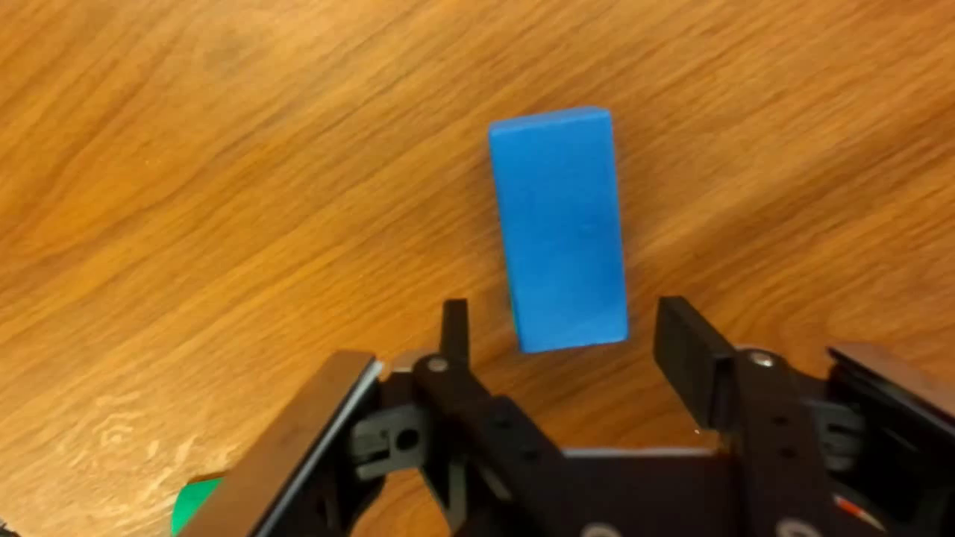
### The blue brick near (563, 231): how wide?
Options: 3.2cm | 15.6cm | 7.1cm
3.2cm

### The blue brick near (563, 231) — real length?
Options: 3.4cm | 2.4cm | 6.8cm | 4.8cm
6.8cm

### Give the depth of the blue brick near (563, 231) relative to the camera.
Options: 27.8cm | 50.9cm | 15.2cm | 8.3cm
15.2cm

